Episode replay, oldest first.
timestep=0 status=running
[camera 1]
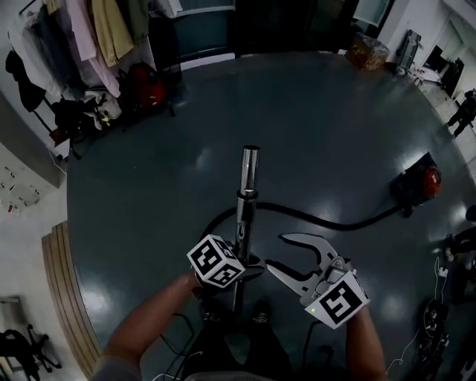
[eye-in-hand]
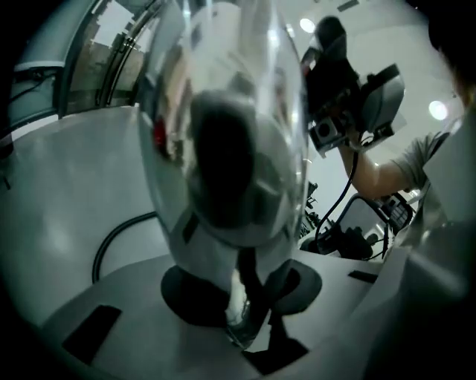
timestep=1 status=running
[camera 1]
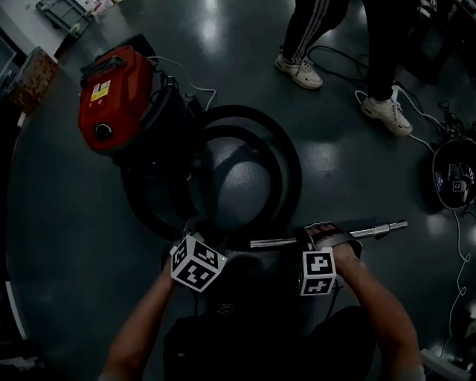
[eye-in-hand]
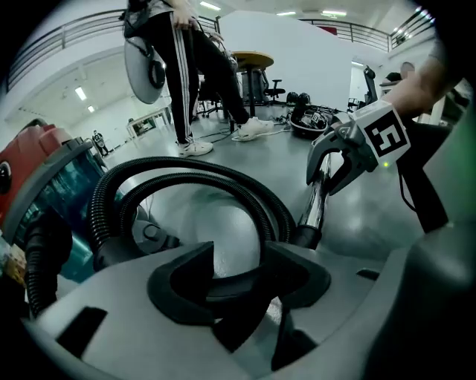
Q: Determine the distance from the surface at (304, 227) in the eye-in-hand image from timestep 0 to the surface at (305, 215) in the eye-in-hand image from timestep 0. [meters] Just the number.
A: 1.73
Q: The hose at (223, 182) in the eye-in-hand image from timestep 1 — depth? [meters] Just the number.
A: 0.37
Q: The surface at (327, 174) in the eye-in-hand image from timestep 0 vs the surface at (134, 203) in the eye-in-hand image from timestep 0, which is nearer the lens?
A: surface at (134, 203) in the eye-in-hand image from timestep 0
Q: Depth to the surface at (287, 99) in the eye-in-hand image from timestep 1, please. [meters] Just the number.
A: 2.54
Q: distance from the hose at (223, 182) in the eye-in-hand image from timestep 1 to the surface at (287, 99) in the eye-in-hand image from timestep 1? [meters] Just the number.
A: 3.61
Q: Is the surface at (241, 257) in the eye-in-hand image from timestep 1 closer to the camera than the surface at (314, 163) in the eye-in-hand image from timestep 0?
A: yes
